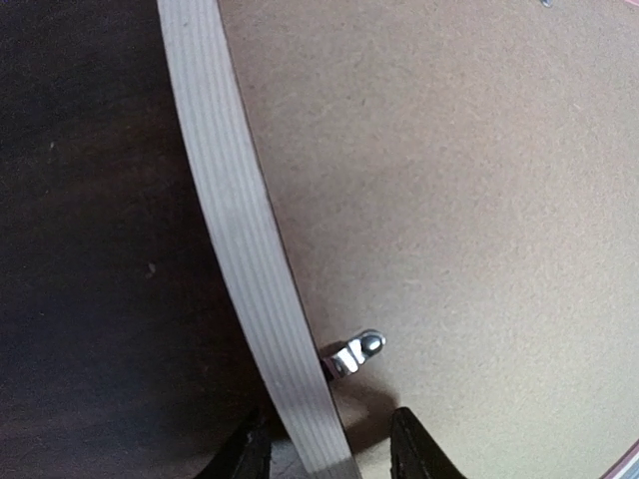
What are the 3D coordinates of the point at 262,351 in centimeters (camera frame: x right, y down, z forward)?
(-1.4, 2.2, 6.9)

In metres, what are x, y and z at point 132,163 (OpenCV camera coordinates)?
(-0.053, -0.024, 0.079)

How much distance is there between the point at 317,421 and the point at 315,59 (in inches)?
3.73

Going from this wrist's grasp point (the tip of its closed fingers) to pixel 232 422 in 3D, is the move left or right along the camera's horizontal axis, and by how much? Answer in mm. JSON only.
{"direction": "left", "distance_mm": 32}

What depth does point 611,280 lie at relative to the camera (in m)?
0.117

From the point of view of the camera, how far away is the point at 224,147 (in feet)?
0.203

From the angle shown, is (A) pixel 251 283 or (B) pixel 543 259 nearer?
(A) pixel 251 283

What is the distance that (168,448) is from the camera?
0.301ft

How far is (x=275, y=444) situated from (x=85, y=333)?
71 millimetres

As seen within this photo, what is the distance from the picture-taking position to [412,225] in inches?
3.70

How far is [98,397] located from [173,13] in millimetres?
112

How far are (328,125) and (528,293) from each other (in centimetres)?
9.0

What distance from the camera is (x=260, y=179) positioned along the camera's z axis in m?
0.065

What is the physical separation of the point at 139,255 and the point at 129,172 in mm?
23

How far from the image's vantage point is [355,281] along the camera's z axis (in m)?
0.093

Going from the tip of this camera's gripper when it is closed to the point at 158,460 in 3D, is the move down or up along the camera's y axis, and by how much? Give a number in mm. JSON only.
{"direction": "down", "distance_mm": 21}

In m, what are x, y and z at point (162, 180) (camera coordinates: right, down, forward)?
(-0.045, -0.019, 0.082)

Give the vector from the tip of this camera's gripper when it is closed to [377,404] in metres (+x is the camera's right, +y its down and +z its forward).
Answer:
(0.015, -0.003, 0.006)

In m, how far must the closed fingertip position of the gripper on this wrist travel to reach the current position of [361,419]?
0.012

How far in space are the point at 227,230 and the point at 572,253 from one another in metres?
0.124

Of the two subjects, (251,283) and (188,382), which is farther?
(188,382)

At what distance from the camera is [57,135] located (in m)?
0.072

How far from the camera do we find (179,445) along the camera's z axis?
9.2 cm

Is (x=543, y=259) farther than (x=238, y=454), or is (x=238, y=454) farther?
(x=543, y=259)

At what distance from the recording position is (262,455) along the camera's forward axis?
0.250ft
